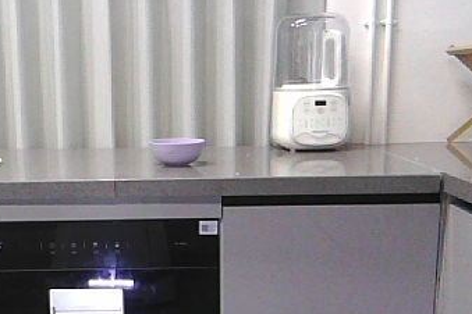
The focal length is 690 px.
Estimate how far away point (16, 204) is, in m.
1.475
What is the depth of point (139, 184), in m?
1.453
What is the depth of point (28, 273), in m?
1.508
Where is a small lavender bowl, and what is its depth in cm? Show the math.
Location: (176, 152)
Edges: (153, 152), (201, 152)
Apparent span = 201 - 153 = 48 px
True span ≈ 11.0 cm
Depth = focal length · true span / apparent span = 690 · 11.0 / 48 = 158.1 cm
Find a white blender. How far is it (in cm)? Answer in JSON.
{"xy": [309, 114], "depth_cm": 183.4}
